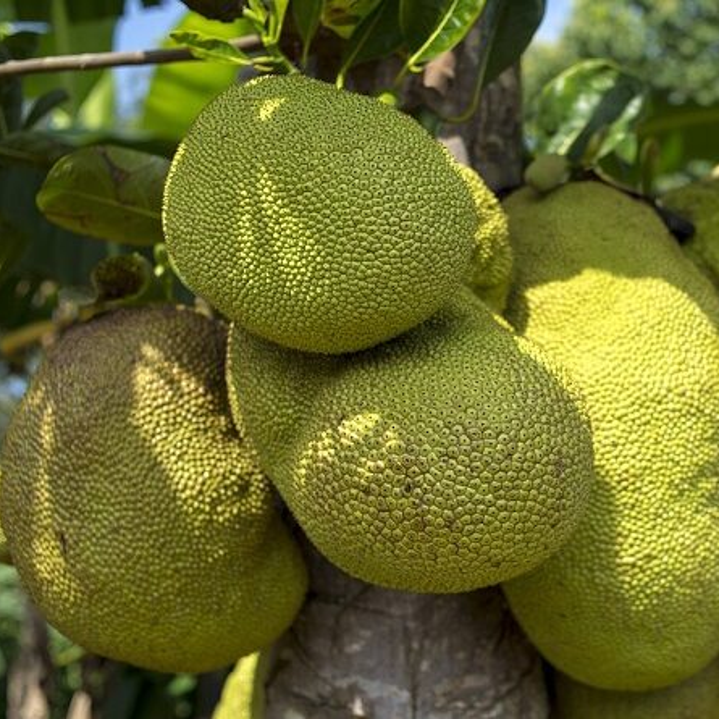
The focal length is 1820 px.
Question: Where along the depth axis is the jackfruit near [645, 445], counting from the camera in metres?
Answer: 1.76 metres

